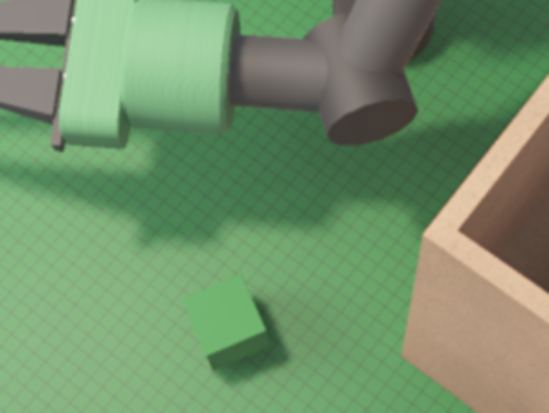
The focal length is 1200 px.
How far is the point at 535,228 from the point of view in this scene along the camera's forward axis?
0.752 m

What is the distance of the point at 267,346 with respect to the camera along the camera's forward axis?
734 millimetres

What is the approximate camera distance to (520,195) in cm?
64.7

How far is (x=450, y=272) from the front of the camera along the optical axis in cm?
54.2

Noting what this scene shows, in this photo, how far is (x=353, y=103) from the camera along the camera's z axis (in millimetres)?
633

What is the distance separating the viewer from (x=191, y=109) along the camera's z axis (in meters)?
0.644

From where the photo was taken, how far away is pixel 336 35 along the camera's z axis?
0.647 metres

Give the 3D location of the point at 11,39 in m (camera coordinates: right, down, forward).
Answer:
(-0.151, -0.096, 0.684)

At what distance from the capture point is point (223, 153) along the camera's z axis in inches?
30.94

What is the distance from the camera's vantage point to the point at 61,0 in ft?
2.216
